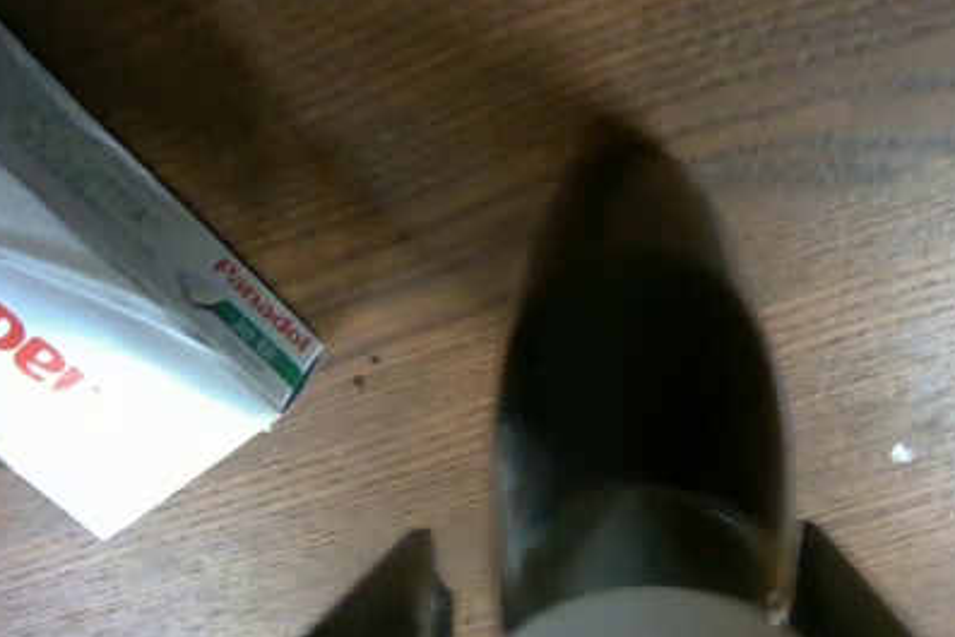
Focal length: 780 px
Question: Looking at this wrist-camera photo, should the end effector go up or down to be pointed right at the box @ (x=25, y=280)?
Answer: Nudge it up.

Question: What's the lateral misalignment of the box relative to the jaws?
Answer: 8.7cm left, approximately.

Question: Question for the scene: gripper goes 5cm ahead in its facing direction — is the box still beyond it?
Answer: No

